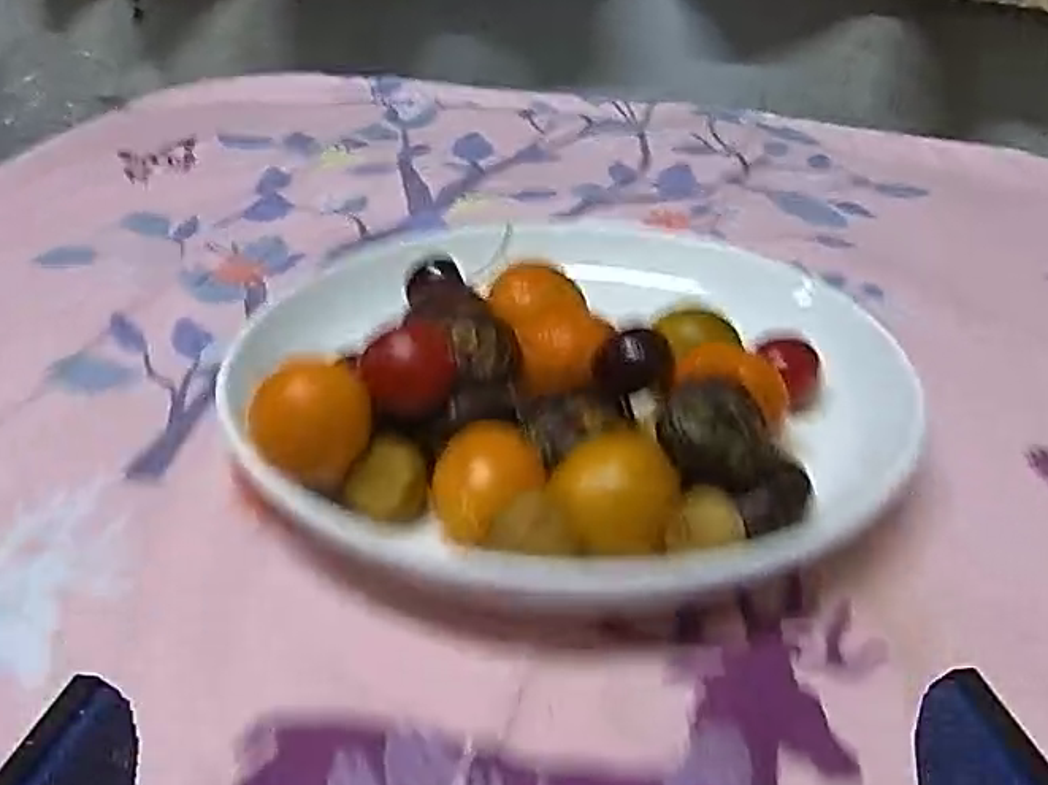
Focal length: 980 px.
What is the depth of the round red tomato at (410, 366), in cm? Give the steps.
Real span ~ 3.0 cm
Edges: (390, 329), (435, 413)
Apparent span = sqrt((435 - 390)**2 + (413 - 329)**2) = 95 px
Distance from the camera = focal length * real span / apparent span = 980 * 3.0 / 95 = 30.9 cm
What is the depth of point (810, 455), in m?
0.343
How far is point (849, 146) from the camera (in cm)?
64.1
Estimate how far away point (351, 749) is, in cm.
24.0
